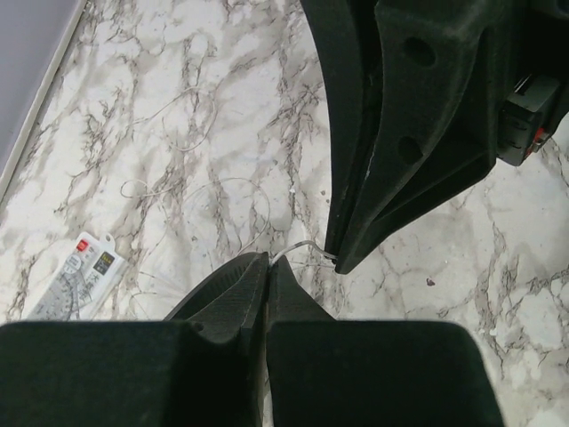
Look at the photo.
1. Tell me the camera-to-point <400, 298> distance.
37.6 centimetres
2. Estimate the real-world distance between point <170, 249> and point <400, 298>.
27.6 centimetres
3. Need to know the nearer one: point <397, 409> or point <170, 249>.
point <397, 409>
